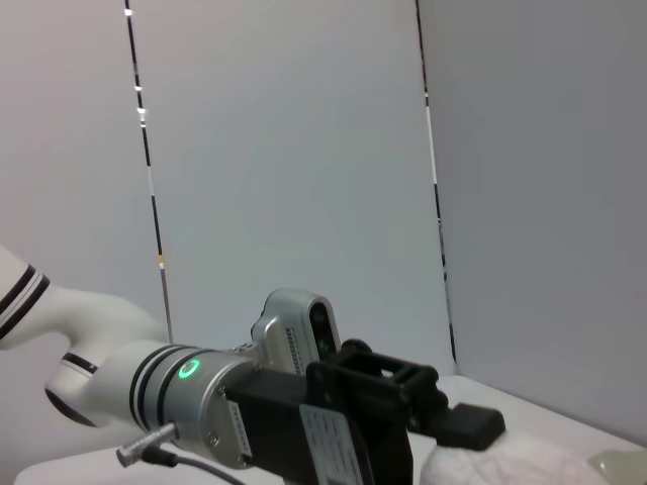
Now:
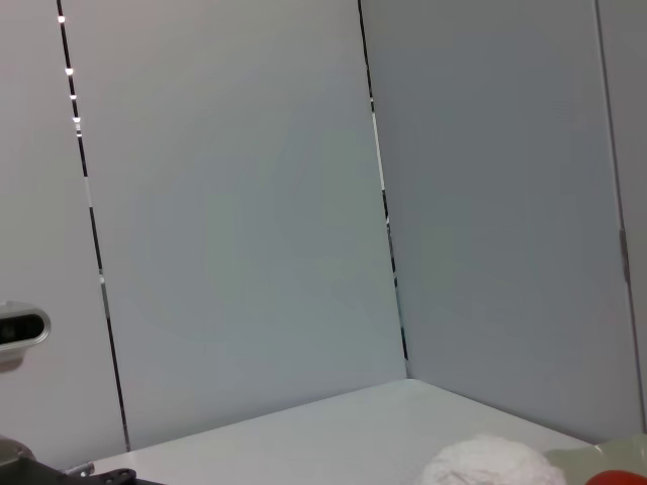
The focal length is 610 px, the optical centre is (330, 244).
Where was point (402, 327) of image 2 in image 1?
[451, 324]
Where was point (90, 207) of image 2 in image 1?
[152, 196]
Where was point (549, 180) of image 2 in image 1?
[610, 179]
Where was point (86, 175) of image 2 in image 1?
[149, 164]
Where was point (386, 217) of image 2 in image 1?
[438, 216]
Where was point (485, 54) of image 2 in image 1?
[547, 50]
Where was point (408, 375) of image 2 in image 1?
[457, 373]
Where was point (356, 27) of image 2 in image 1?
[413, 22]
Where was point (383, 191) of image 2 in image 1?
[435, 186]
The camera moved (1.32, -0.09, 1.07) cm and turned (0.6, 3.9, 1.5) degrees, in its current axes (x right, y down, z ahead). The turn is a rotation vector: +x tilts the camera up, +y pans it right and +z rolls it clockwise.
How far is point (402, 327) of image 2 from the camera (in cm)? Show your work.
Same point in image 1: (451, 324)
Lens distortion: small
Corrected for the turn = (451, 324) rotated by (-0.6, -3.9, -1.5) degrees = (411, 327)
Shift in x = 411 − 402 = 9 px, too small to triangulate
Depth by eye ≈ 92.3 cm
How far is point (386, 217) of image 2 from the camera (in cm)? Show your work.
Same point in image 1: (438, 216)
Lens distortion: small
Corrected for the turn = (438, 216) rotated by (-0.6, -3.9, -1.5) degrees = (395, 220)
Shift in x = 395 − 386 = 9 px, too small to triangulate
Depth by eye ≈ 91.2 cm
